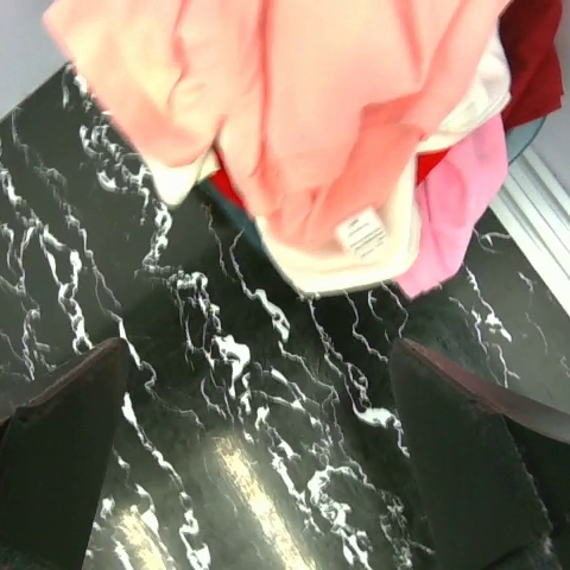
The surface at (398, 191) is 14.3 cm above the floor.
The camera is 42.1 cm above the floor.
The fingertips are 27.6 cm off the floor.
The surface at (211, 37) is 17.9 cm above the floor.
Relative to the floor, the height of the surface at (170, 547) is 0.0 cm.
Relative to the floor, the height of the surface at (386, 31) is 19.3 cm.
